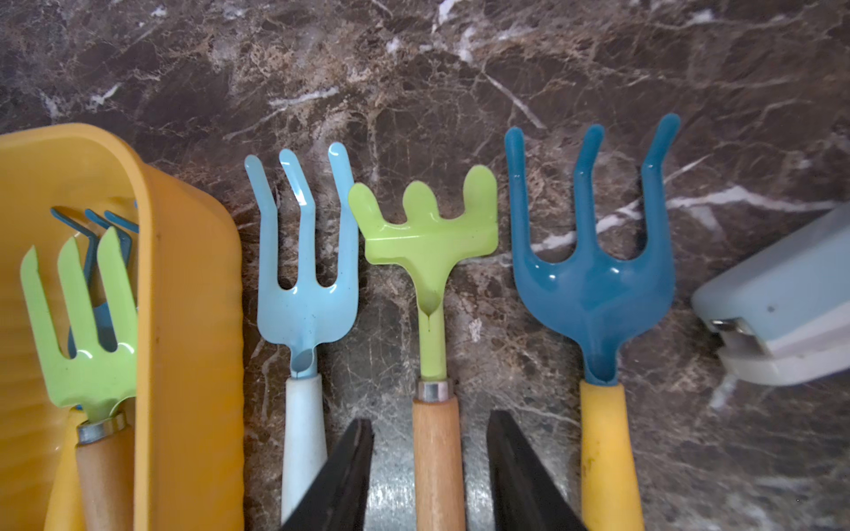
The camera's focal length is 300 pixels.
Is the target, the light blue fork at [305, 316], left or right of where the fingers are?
I'm going with left.

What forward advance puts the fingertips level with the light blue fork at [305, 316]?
Approximately 0.074 meters.

